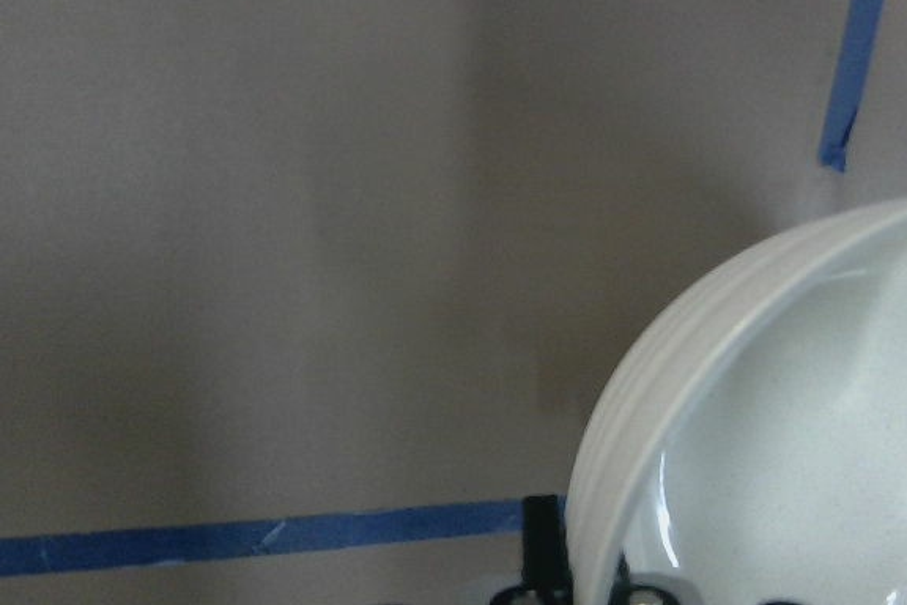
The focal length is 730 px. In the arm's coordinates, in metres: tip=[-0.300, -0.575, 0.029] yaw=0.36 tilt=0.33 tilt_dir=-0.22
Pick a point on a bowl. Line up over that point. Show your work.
Bowl: at (818, 421)
Spot straight below the gripper: (521, 467)
Gap right in the image ≈ 0.077 m
Gap up in the image ≈ 0.009 m
Image right, in the arm's axes = (cos(yaw), sin(yaw)) = (cos(0.36), sin(0.36)) = (0.936, 0.352)
Image up, in the arm's axes = (-sin(yaw), cos(yaw)) = (-0.352, 0.936)
Move = gap right × image right + gap up × image up = 0.077 × (0.936, 0.352) + 0.009 × (-0.352, 0.936) = (0.069, 0.036) m
Target = tip + move = (-0.300, -0.575) + (0.069, 0.036) = (-0.231, -0.539) m
Length of the move = √(0.069² + 0.036²) = 0.078 m
Lined up before moving (within 0.02 m)? 0.078 ≥ 0.02, so no
